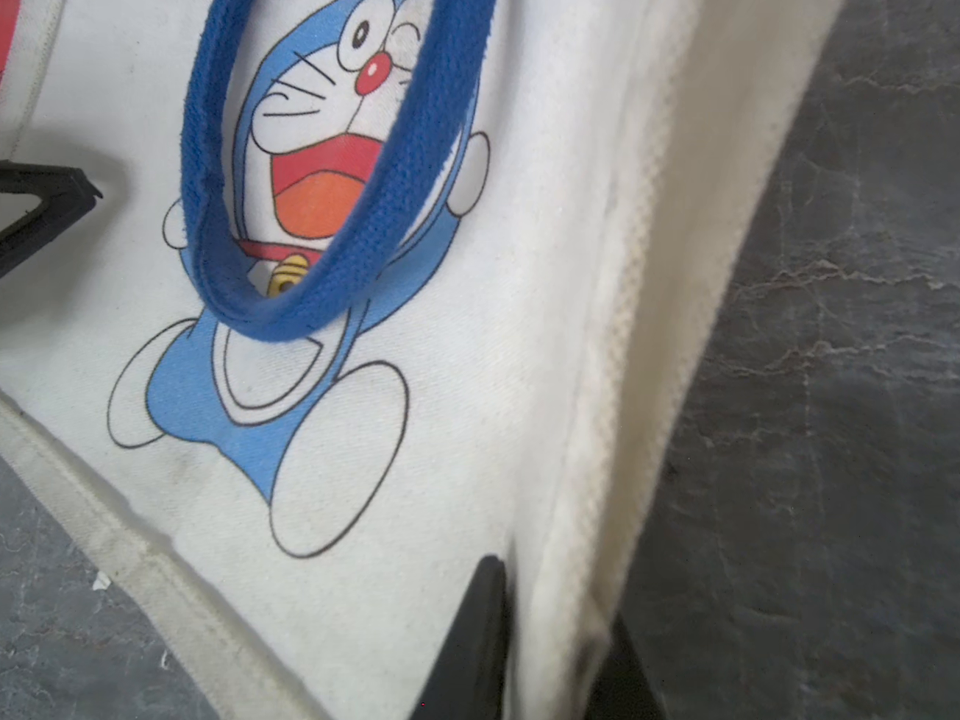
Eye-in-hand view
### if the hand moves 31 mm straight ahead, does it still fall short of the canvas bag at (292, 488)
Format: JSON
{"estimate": true}

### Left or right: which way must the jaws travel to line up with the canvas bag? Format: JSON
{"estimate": "left"}

